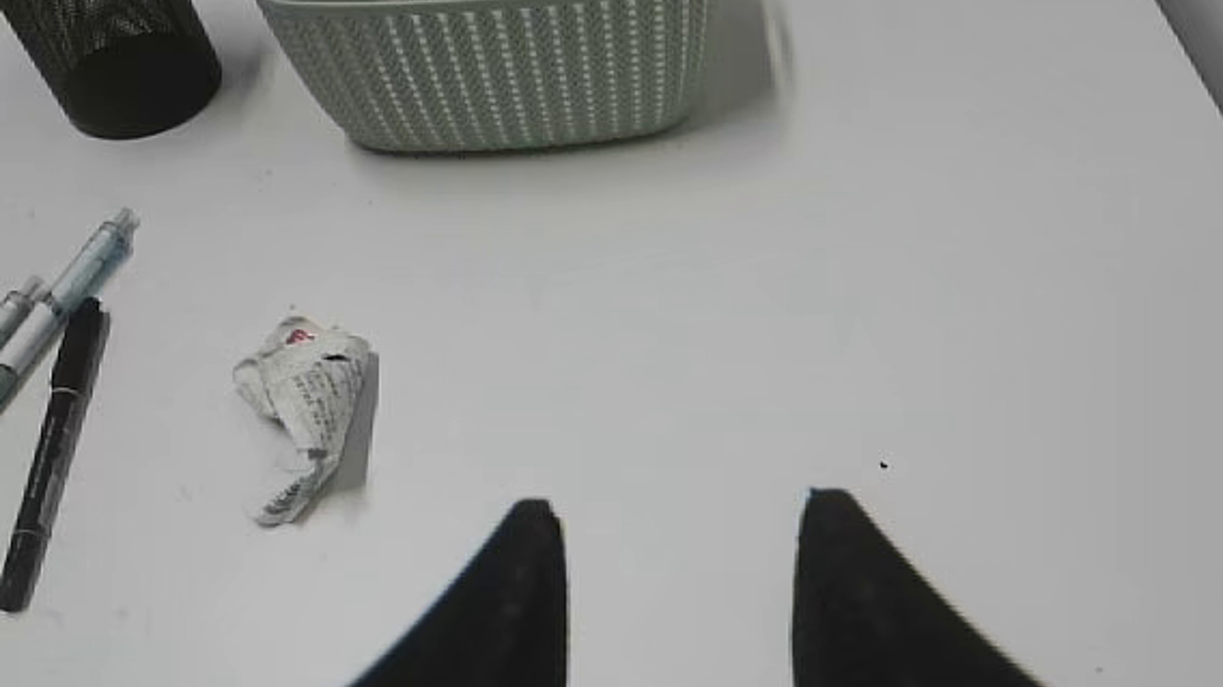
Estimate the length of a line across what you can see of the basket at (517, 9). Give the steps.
True size ≈ 18.3 cm
Edges: (265, 18), (711, 18)
Size in the image = 711 - 265 = 446 px
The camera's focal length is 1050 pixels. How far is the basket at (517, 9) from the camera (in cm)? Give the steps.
Depth = focal length * true size / size in the image = 1050 * 18.3 / 446 = 43.1 cm
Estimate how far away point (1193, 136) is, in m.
0.478
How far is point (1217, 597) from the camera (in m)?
0.345
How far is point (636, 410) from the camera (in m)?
0.401
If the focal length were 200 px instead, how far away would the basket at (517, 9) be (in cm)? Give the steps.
Depth = focal length * true size / size in the image = 200 * 18.3 / 446 = 8.2 cm
